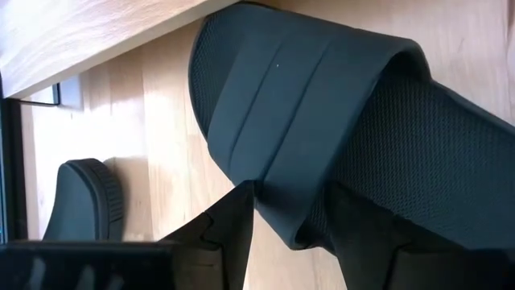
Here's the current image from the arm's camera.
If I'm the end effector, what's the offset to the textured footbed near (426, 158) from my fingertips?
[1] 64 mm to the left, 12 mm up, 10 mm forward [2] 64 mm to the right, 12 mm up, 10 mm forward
2

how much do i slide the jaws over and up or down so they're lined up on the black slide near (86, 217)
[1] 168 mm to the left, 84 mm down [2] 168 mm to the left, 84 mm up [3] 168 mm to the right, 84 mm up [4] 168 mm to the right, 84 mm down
1

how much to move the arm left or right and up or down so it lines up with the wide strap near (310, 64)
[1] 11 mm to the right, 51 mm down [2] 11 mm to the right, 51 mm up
2

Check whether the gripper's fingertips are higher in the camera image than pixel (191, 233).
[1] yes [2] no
1

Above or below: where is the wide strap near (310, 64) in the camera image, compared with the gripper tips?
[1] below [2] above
2

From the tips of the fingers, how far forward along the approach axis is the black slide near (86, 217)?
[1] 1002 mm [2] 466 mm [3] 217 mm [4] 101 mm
4

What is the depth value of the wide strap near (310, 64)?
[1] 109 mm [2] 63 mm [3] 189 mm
1

